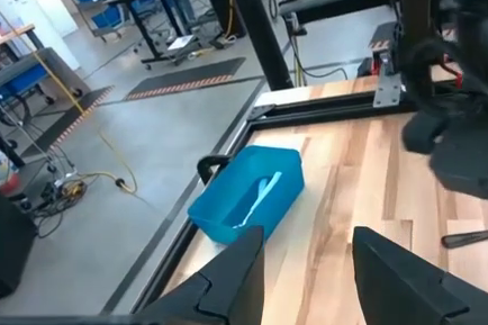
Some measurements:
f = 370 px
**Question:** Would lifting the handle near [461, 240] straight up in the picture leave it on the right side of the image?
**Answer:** yes

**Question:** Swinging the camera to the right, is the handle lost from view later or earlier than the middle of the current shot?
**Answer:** later

